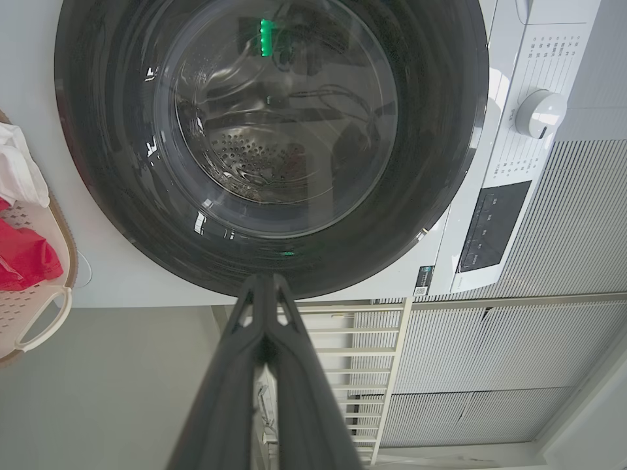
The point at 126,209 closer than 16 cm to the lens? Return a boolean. False
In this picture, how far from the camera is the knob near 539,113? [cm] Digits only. 40.8
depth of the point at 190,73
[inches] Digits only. 15.0
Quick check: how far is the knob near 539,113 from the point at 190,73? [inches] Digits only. 16.8
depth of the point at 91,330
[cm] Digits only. 68.1
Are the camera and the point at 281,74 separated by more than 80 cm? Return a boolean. False
